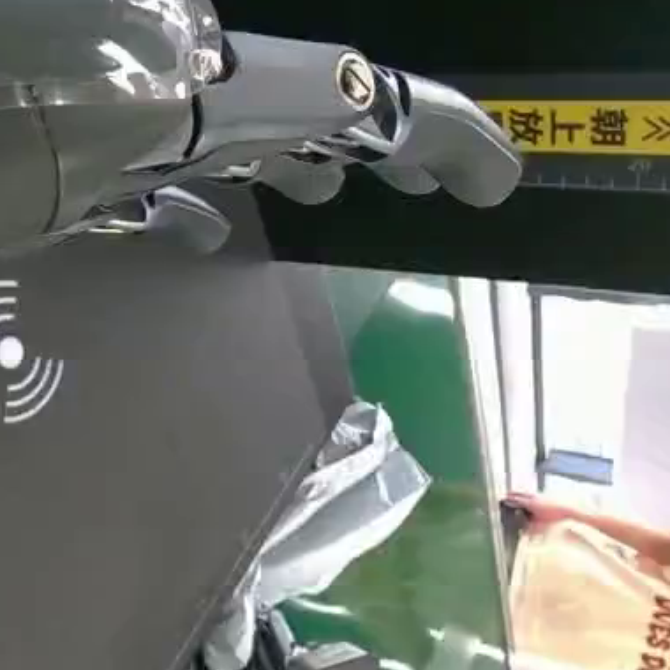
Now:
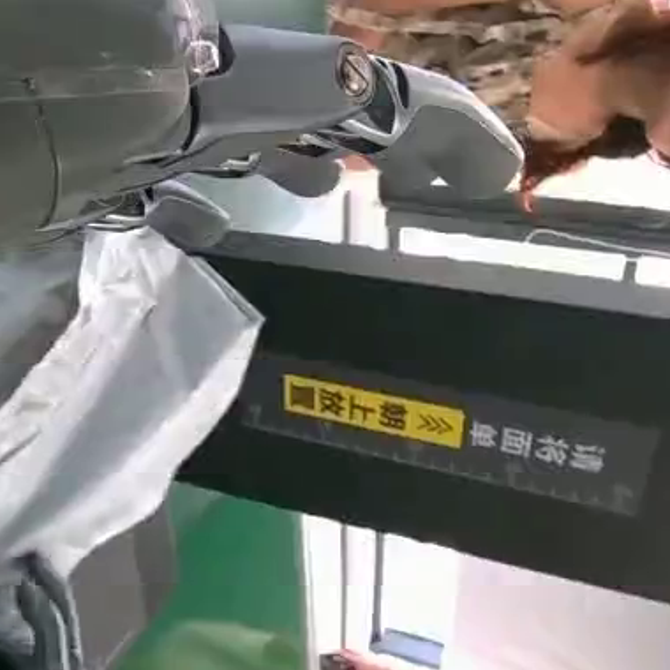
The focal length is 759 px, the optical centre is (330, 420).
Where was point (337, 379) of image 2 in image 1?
[526, 95]
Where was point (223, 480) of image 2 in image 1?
[384, 256]
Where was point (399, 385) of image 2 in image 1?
[616, 83]
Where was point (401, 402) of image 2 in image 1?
[619, 107]
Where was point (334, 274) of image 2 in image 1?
out of view
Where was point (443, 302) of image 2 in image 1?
out of view
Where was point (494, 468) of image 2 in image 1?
out of view
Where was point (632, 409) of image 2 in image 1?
out of view
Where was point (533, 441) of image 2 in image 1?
out of view
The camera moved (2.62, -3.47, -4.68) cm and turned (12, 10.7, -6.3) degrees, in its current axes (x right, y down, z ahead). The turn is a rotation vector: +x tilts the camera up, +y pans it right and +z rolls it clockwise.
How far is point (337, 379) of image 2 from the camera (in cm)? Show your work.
In image 1: (526, 95)
Lens distortion: small
Without the rotation = (526, 95) rotated by (-12, -10.7, 6.3) degrees = (396, 291)
Shift in y = 291 - 379 = -88 px
Pixels from centre = 291 - 420 = -129 px
Depth = (focal length * move down - pixels from centre * move ahead) / shift = (759 * (-3.47) - (-129) * (-4.68)) / (-88) = (-2633.73 - 603.72) / (-88) = -3237.45 / (-88) = 36.8 cm
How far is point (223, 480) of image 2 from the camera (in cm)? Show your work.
In image 1: (384, 256)
Lens distortion: small
Without the rotation = (384, 256) rotated by (-12, -10.7, 6.3) degrees = (251, 416)
Shift in y = 416 - 480 = -64 px
Pixels from centre = 416 - 420 = -4 px
Depth = (focal length * move down - pixels from centre * move ahead) / shift = (759 * (-3.47) - (-4) * (-4.68)) / (-64) = (-2633.73 - 18.72) / (-64) = -2652.45 / (-64) = 41.4 cm
